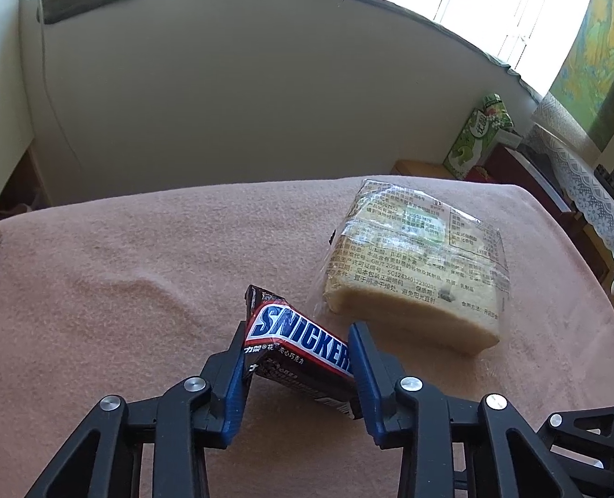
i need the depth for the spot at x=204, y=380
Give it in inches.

3.0 in

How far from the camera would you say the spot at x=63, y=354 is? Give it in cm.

9.5 cm

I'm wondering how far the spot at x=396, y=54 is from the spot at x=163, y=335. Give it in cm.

68.8 cm

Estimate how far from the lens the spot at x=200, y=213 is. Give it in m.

0.171 m

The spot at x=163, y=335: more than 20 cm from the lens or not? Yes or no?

no

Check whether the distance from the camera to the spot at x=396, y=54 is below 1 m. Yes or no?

yes

